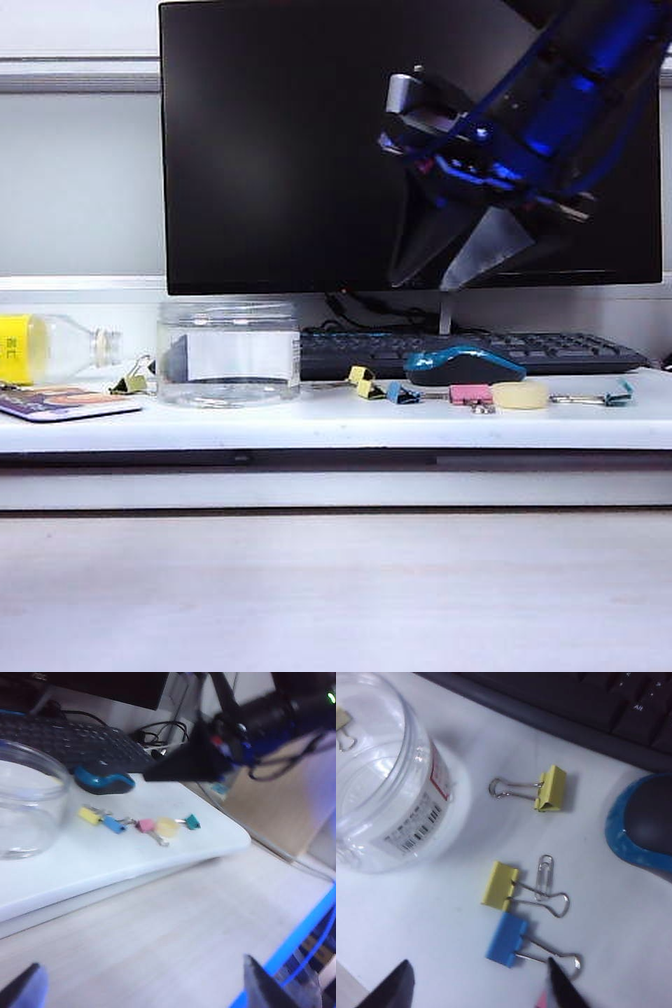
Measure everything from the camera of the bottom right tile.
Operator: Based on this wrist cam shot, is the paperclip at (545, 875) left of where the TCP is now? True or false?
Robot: false
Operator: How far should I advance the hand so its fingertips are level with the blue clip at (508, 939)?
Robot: ~5.6 cm
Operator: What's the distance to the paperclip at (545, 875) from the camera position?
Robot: ~18.6 cm
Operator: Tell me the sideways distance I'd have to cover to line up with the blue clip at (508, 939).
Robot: 0.6 cm right
